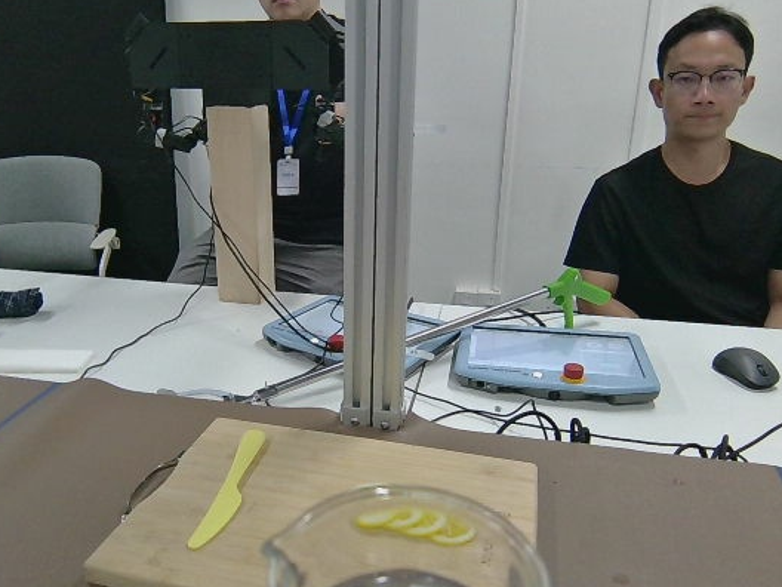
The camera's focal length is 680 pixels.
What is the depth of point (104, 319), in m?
1.343
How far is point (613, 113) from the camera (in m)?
2.350
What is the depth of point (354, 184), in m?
0.647
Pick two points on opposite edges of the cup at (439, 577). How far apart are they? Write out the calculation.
Actual size ≈ 4.7 cm
Edges: (268, 577), (547, 577)
Size in pixels = 547 − 268 = 279 px
